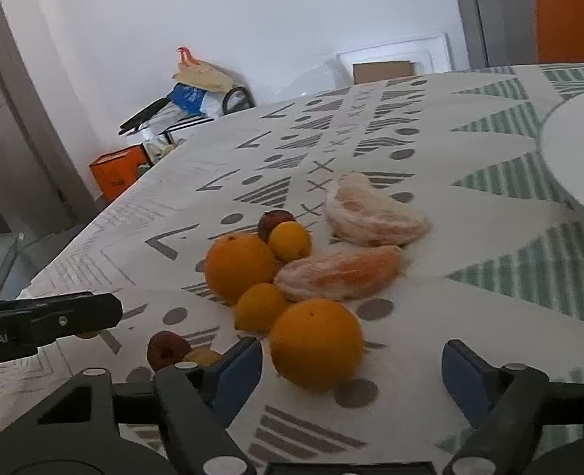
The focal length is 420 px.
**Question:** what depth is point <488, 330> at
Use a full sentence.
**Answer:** Point <488, 330> sits 162 millimeters from the camera.

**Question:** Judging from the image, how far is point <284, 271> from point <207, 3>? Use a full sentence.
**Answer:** A string stretched from point <284, 271> to point <207, 3> would measure 1874 millimeters.

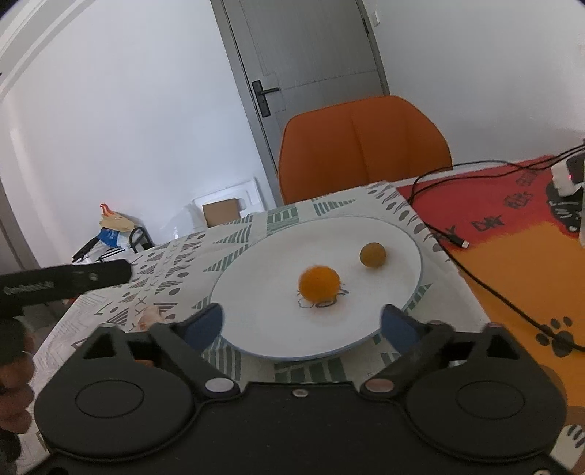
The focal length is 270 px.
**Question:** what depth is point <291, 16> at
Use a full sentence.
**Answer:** Point <291, 16> sits 1218 millimeters from the camera.

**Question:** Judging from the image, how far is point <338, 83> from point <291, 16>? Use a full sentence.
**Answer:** A string stretched from point <338, 83> to point <291, 16> would measure 527 millimeters.

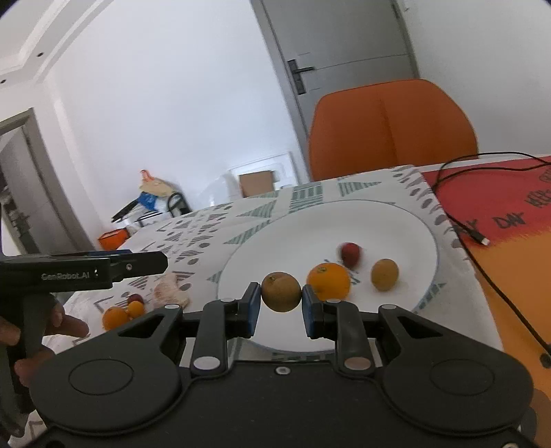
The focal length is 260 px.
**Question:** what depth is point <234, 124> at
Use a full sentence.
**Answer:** Point <234, 124> sits 1620 millimeters from the camera.

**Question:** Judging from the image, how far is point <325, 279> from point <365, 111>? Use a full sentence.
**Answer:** A string stretched from point <325, 279> to point <365, 111> would measure 601 millimeters.

